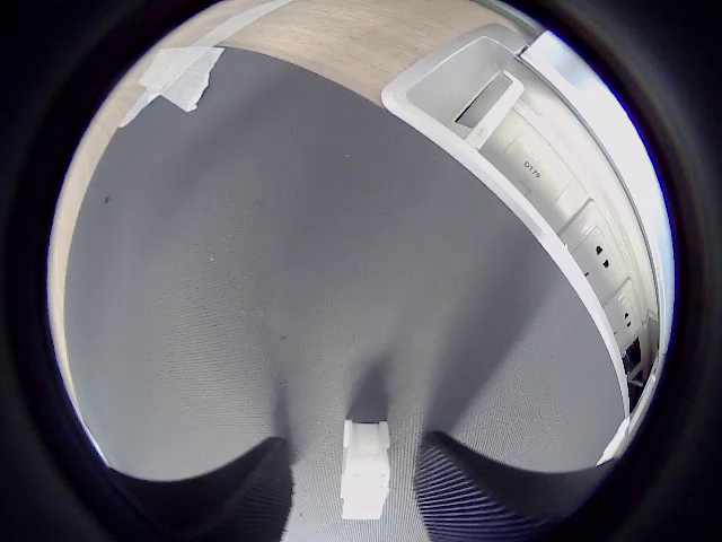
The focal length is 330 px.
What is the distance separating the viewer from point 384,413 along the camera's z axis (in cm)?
7.8

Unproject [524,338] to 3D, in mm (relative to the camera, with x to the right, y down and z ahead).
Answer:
(45, 16, 78)

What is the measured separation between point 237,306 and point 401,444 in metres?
0.058

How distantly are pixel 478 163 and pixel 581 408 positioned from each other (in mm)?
102

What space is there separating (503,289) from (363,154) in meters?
0.050

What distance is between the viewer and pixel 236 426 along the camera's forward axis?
0.077 metres

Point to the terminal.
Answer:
(366,469)

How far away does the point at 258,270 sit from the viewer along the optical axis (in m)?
0.074

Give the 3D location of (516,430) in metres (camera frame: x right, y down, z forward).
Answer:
(0.050, 0.050, 0.080)

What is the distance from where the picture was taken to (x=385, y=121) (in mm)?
73

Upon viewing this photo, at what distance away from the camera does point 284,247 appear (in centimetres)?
7.4

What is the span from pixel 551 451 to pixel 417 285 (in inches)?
3.77

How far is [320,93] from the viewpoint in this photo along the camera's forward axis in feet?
0.236

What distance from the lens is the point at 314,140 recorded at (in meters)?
0.073

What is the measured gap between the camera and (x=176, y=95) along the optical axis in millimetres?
69
